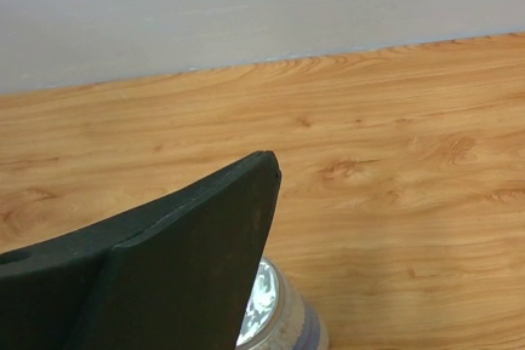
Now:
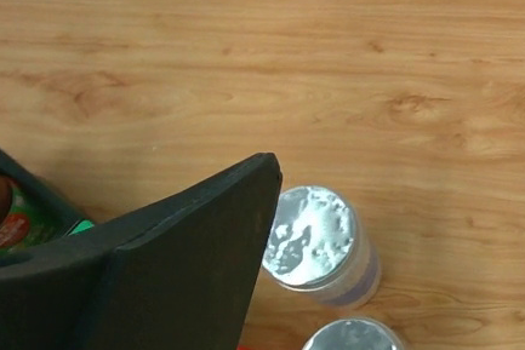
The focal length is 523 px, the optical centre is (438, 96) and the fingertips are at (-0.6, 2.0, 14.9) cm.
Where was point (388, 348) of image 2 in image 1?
out of view
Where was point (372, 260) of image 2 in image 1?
[310, 322]
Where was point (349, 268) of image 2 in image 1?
[278, 326]
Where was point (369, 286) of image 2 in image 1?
out of view
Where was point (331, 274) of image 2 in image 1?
[258, 333]
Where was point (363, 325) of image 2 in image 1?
out of view
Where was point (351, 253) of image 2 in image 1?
[275, 310]
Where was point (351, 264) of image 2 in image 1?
[278, 322]
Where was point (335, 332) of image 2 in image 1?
out of view
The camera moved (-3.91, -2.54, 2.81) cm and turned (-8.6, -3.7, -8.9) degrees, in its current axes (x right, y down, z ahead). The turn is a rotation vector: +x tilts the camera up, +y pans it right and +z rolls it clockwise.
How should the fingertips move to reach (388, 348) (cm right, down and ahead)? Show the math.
In image 1: out of view, so can't triangulate
Estimated depth ≈ 26.5 cm
Right of the camera = (x - centre x) × depth / focal length = (388 - 438) × 26.5 / 523 = -2.5 cm
Down from the camera = (y - centre y) × depth / focal length = (348 - 96) × 26.5 / 523 = 12.8 cm
From the fingertips = (right, down, depth) - fingertips = (-2.5, 12.8, 26.5) - (-0.6, 2.0, 14.9) = (-1.9, 10.8, 11.6) cm
If I closed now, would that point be between the fingertips? no
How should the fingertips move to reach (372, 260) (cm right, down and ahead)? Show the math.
In image 1: (310, 322)
Lens distortion: small
Without the rotation = (310, 322) rotated by (8.6, 3.7, 8.9) degrees = (325, 213)
Disparity in x = 325 - 372 = -47 px
Pixels from centre = 325 - 438 = -113 px
Depth = (focal length × move right - pixels from centre × move ahead) / disparity = (523 × (-3.91) - (-113) × 2.81) / (-47) = (-2044.93 - (-317.53)) / (-47) = -1727.4 / (-47) = 36.8 cm
Right of the camera = (x - centre x) × depth / focal length = (372 - 438) × 36.8 / 523 = -4.6 cm
Down from the camera = (y - centre y) × depth / focal length = (260 - 96) × 36.8 / 523 = 11.5 cm
From the fingertips = (right, down, depth) - fingertips = (-4.6, 11.5, 36.8) - (-0.6, 2.0, 14.9) = (-4.0, 9.5, 21.9) cm
If I closed now, would that point be between the fingertips? no
